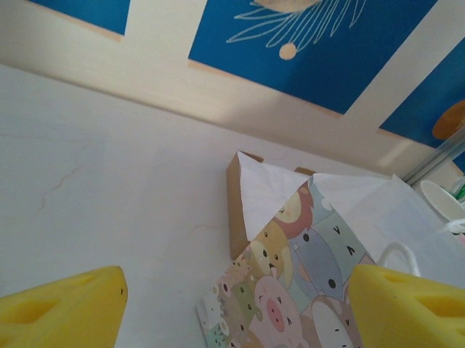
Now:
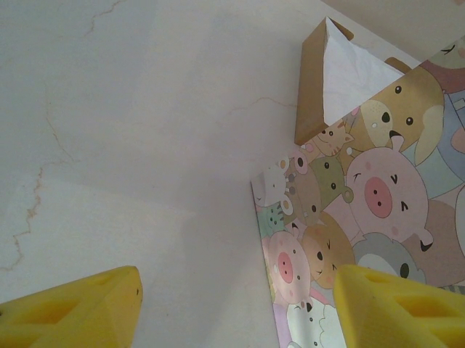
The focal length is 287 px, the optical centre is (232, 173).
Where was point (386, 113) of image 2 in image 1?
[264, 250]
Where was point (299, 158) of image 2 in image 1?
[224, 284]
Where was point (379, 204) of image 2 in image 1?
[277, 320]
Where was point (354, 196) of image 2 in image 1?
[262, 315]
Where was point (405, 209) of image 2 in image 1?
[290, 323]
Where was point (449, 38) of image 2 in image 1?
[341, 139]
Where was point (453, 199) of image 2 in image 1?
[310, 314]
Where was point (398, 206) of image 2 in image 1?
[286, 321]
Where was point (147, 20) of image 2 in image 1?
[92, 185]
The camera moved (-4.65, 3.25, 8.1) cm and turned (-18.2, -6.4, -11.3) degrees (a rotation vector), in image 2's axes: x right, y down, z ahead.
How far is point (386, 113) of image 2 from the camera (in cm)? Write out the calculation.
In image 1: (264, 250)
Lens distortion: small
With the camera's turn undone = (264, 250) rotated by (18.2, 6.4, 11.3) degrees = (289, 166)
Shift in x = 289 − 386 = -97 px
Pixels from centre = 289 − 232 = 57 px
Depth = (focal length × move right − pixels from centre × move ahead) / shift = (287 × (-4.65) − 57 × 8.1) / (-97) = (-1334.55 − 461.7) / (-97) = -1796.25 / (-97) = 18.5 cm
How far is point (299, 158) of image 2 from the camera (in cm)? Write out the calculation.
In image 1: (224, 284)
Lens distortion: small
With the camera's turn undone = (224, 284) rotated by (18.2, 6.4, 11.3) degrees = (244, 188)
Shift in x = 244 − 299 = -55 px
Pixels from centre = 244 − 232 = 12 px
Depth = (focal length × move right − pixels from centre × move ahead) / shift = (287 × (-4.65) − 12 × 8.1) / (-55) = (-1334.55 − 97.2) / (-55) = -1431.75 / (-55) = 26.0 cm
